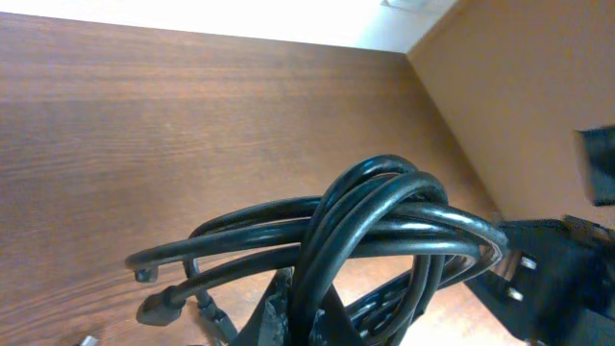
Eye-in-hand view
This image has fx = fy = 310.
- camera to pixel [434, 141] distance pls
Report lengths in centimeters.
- 77.9 cm
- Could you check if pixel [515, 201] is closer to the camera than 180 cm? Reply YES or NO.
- YES
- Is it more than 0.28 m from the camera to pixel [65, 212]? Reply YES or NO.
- YES
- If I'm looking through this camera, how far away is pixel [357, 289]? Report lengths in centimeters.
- 48.2 cm
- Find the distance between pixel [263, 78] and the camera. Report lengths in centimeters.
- 59.4 cm
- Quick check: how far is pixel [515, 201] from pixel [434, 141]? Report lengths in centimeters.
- 24.1 cm
